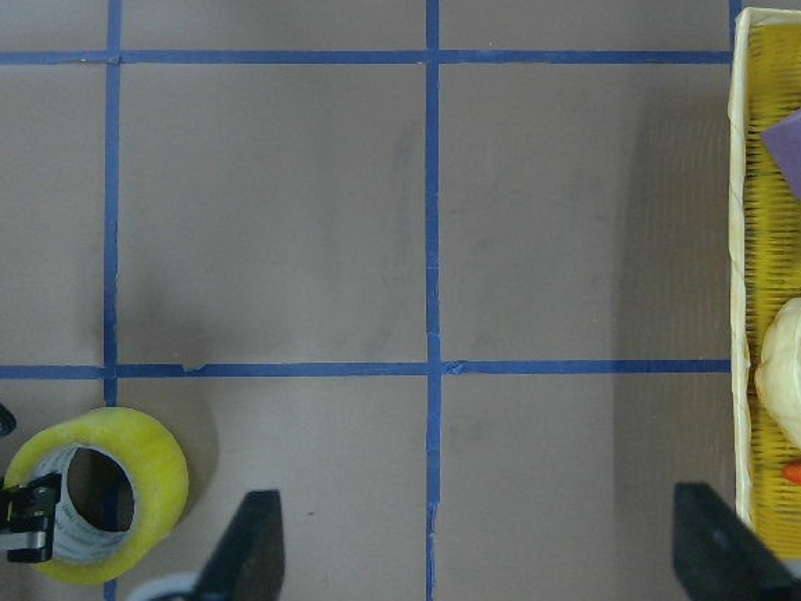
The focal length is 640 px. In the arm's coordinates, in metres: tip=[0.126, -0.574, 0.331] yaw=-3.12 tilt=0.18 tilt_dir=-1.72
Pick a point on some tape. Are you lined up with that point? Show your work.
Tape: at (93, 555)
Going straight down, the gripper lands at: (433, 378)
Offset right in the picture: about -0.242 m
Offset up in the picture: about -0.114 m
Picture right, in the arm's axes = (cos(yaw), sin(yaw)) = (cos(-3.12), sin(-3.12)) = (-1.000, -0.022)
Picture up, in the arm's axes = (-sin(yaw), cos(yaw)) = (0.022, -1.000)
Move = offset right * picture right + offset up * picture up = -0.242 * (-1.000, -0.022) + (-0.114) * (0.022, -1.000) = (0.239, 0.119) m
Goal = tip + move = (0.126, -0.574) + (0.239, 0.119) = (0.365, -0.455) m
Distance to move = sqrt(0.239^2 + 0.119^2) = 0.267 m
Lined up (within 0.02 m)? 0.267 >= 0.02, so no
